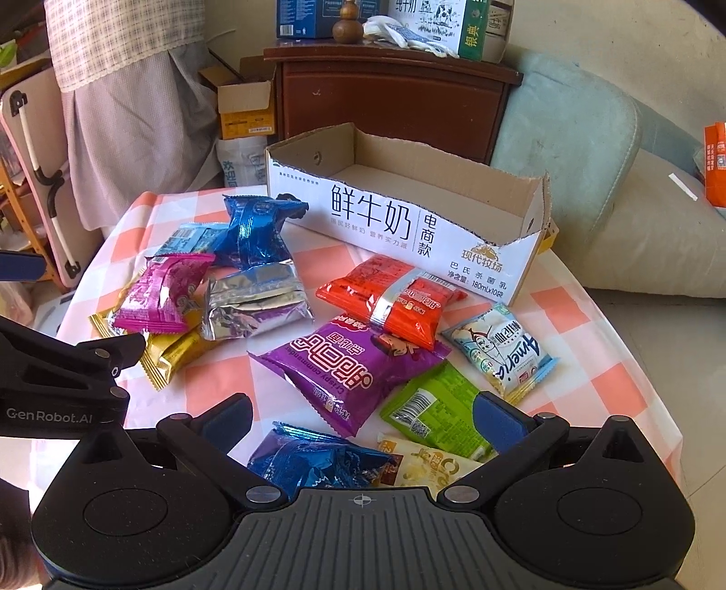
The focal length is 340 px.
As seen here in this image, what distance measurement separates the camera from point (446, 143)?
0.623 meters

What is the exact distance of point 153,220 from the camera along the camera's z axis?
36.4 cm

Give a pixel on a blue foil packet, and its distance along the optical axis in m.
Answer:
(313, 459), 0.154 m

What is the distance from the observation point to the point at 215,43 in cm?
66.3

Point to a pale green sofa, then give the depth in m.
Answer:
(567, 127), 0.407 m

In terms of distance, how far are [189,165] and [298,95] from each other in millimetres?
304

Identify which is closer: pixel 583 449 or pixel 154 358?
pixel 583 449

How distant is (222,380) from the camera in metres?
0.237

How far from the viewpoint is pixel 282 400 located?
23.2 cm

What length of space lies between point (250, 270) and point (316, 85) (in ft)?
1.443

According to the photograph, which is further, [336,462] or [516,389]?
[516,389]

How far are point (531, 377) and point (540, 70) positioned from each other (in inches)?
21.80

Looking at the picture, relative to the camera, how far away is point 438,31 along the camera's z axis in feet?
1.590

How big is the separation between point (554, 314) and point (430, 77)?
19.09 inches

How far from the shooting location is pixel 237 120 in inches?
25.20

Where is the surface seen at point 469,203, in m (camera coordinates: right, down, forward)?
(0.140, -0.148, 0.421)

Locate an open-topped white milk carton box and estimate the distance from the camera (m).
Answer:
[386, 218], 0.300 m

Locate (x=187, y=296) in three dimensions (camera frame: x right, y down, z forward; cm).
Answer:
(-14.1, -1.5, 24.4)

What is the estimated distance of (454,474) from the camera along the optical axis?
0.588ft
